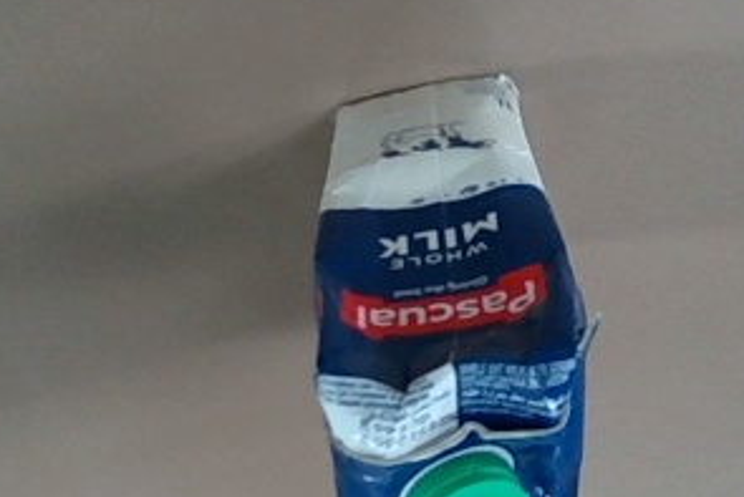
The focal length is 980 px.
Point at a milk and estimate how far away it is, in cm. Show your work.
Position in the image: (450, 346)
Edges: (315, 323), (577, 289)
Apparent size = sqrt((577 - 315)^2 + (323 - 289)^2) = 264 px
True size: about 6.8 cm
Depth = focal length * true size / apparent size = 980 * 6.8 / 264 = 25.2 cm
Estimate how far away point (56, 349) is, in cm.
46.1
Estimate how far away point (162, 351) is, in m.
0.464
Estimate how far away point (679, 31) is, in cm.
38.3
